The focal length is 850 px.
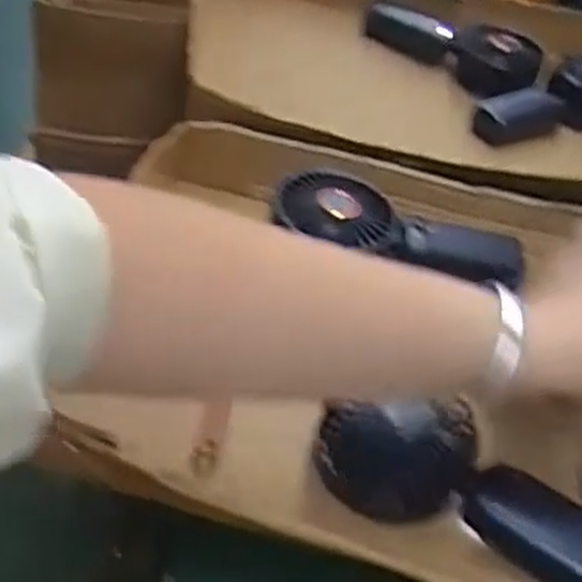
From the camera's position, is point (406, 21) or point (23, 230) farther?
point (406, 21)

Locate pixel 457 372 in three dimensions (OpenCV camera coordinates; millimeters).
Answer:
(79, 39, 407)

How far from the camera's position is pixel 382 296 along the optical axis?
39.4cm

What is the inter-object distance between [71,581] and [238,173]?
77.8 cm

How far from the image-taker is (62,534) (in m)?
1.194

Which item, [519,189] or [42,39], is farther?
[42,39]

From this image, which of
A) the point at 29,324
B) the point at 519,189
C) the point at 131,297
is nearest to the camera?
the point at 29,324

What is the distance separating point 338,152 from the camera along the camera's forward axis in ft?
2.062

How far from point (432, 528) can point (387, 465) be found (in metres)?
0.041

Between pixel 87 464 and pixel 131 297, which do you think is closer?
pixel 131 297

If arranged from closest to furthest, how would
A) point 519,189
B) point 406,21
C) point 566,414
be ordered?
point 566,414, point 519,189, point 406,21

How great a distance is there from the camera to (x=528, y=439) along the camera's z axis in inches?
20.67

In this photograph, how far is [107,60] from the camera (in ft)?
2.867

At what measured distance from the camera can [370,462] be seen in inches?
18.33

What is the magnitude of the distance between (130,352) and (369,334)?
0.111 m

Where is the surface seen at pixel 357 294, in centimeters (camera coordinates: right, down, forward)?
(3.1, 0.1, 39.4)

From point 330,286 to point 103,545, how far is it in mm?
930

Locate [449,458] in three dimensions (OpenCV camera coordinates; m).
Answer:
(0.086, 0.091, 0.461)

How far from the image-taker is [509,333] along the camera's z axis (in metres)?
0.396

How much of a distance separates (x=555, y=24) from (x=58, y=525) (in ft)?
2.985

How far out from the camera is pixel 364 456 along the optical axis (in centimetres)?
46.6

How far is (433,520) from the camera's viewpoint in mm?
459

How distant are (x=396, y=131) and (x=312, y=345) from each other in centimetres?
54.2
